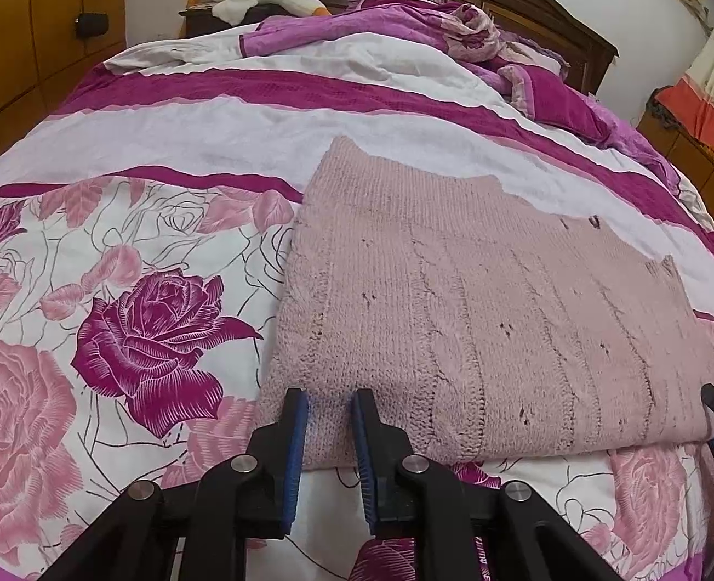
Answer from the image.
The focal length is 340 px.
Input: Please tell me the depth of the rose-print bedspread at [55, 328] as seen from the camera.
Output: Approx. 12.7cm
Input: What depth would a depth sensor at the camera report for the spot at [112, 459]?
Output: Approx. 9.7cm
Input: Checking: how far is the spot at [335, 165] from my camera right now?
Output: Approx. 22.6cm
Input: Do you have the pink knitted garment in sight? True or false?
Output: True
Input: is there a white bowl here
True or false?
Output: False
